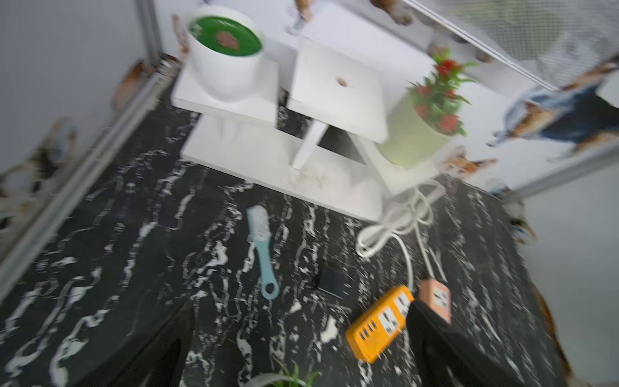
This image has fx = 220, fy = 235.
How far is the orange power strip from where the fingertips are?
370 mm from the fingertips.
